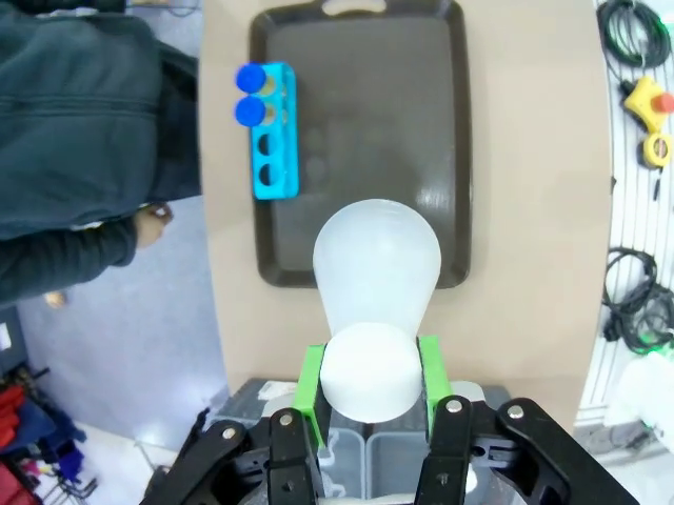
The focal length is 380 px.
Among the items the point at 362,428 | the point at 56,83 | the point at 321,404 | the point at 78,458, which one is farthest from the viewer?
the point at 78,458

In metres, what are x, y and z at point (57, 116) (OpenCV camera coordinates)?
(-0.336, -0.169, 0.344)

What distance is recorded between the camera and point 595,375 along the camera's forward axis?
0.645 meters

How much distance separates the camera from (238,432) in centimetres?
10.3

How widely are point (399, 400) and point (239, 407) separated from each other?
43.6 cm

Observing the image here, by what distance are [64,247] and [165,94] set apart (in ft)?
0.977

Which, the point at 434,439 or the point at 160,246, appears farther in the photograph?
the point at 160,246

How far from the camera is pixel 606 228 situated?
1.513ft

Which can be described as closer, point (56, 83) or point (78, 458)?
point (56, 83)

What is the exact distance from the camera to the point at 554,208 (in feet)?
1.540

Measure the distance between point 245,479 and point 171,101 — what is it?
0.631 meters

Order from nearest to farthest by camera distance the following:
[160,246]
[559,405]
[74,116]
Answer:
[74,116] < [559,405] < [160,246]

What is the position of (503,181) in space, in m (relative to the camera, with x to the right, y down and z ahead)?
(0.219, -0.103, 0.473)

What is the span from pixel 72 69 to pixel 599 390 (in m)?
1.065

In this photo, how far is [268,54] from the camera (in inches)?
18.77

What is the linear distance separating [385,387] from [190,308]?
5.500 feet

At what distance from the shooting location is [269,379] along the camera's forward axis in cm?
59.7

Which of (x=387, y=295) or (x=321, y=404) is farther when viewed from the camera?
(x=387, y=295)

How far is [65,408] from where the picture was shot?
2.043m

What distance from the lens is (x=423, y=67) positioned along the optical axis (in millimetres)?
451

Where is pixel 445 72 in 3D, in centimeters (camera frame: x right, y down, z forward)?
(13.9, -24.4, 44.8)

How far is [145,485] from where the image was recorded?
6.708 feet

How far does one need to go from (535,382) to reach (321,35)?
607mm
